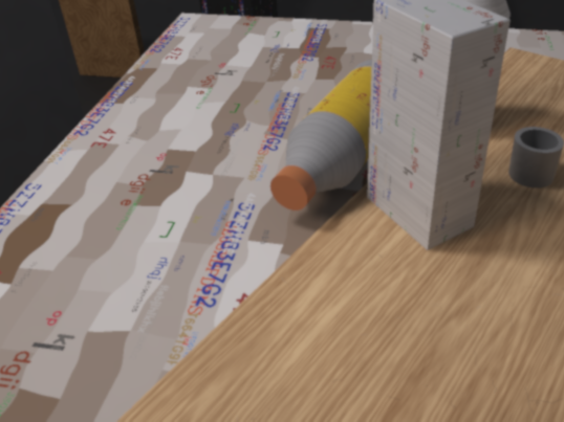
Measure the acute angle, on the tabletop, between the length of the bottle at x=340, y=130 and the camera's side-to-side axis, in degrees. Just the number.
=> 60
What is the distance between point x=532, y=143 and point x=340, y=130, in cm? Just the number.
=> 16.2
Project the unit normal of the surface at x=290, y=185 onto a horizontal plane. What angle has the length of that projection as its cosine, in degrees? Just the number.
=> 0
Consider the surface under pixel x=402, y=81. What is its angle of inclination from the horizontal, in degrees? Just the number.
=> 90
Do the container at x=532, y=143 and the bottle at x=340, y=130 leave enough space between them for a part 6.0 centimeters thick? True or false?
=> true
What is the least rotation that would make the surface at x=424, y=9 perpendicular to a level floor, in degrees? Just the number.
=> 90
